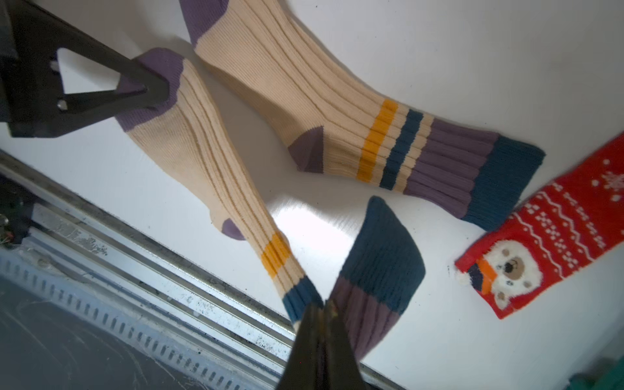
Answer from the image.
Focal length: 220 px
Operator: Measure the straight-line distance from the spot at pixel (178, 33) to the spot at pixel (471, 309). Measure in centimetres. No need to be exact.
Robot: That's roughly 36 centimetres.
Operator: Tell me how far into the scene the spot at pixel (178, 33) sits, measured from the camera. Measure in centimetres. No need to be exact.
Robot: Depth: 18 centimetres.
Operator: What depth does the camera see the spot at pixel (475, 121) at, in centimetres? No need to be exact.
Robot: It's about 18 centimetres away.
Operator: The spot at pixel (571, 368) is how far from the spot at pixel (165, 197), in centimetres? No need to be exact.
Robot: The distance is about 46 centimetres.
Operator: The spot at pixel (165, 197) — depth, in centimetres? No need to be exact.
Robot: Its depth is about 22 centimetres.
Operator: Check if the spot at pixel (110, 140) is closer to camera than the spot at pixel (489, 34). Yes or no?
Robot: No
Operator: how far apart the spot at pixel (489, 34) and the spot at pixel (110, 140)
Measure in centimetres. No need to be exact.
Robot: The distance is about 34 centimetres.
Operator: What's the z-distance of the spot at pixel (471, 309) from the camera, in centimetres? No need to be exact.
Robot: I'd say 22 centimetres.
